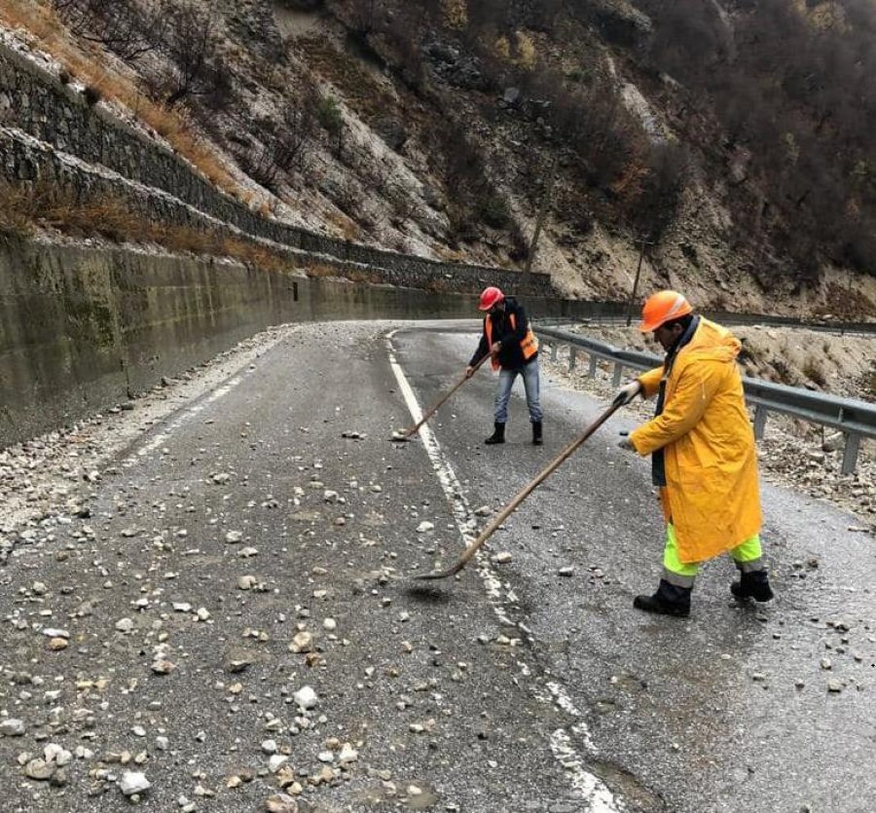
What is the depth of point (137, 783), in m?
2.584
